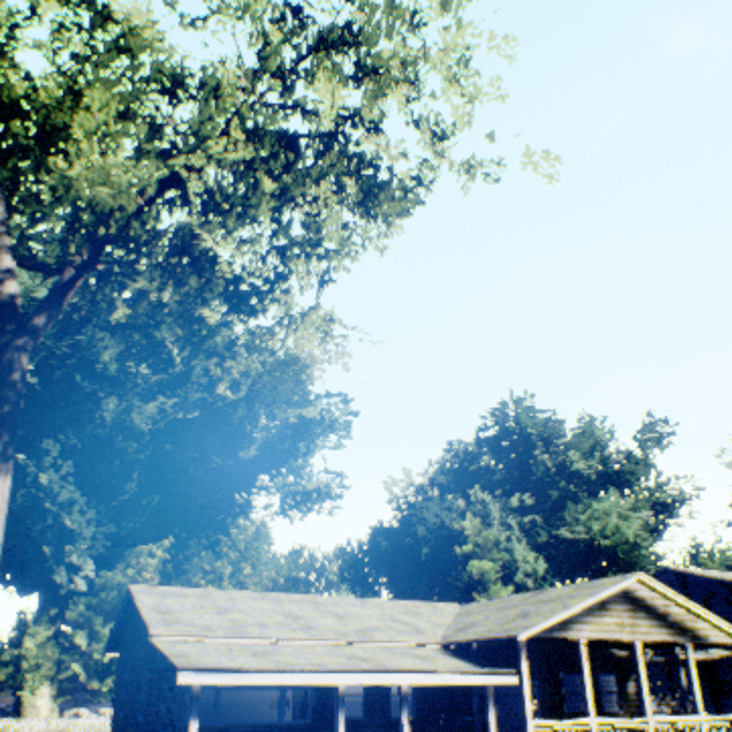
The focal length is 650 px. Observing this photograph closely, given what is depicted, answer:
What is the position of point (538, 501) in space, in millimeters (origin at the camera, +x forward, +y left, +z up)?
(59129, -15658, -12801)

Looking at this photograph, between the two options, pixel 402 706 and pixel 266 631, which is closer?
pixel 402 706

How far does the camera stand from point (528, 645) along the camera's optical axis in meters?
24.3

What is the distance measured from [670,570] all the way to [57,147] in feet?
139

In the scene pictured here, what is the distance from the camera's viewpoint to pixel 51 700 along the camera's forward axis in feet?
139

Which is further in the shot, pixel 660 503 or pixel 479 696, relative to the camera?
pixel 660 503

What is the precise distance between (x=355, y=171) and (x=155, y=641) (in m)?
14.7

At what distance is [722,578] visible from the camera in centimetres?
3822

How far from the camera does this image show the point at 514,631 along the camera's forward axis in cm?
1964

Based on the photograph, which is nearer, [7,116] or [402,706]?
[7,116]

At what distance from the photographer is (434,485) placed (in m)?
74.8

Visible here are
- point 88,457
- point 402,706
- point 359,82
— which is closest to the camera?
point 359,82

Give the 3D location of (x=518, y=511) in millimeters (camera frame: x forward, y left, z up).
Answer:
(57698, -13506, -13427)

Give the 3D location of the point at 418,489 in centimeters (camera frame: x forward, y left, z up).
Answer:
(6983, -559, -1386)

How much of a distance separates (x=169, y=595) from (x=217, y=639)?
5.30 meters

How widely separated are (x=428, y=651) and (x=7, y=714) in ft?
166

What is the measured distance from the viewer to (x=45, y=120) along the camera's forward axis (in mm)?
15892

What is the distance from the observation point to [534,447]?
61.5m

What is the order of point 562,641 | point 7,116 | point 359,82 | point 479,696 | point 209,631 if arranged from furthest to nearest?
1. point 562,641
2. point 479,696
3. point 209,631
4. point 359,82
5. point 7,116

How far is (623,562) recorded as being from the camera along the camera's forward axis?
54871mm

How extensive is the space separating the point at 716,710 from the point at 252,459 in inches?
1333

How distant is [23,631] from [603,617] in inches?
1446

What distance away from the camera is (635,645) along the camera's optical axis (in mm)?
21808
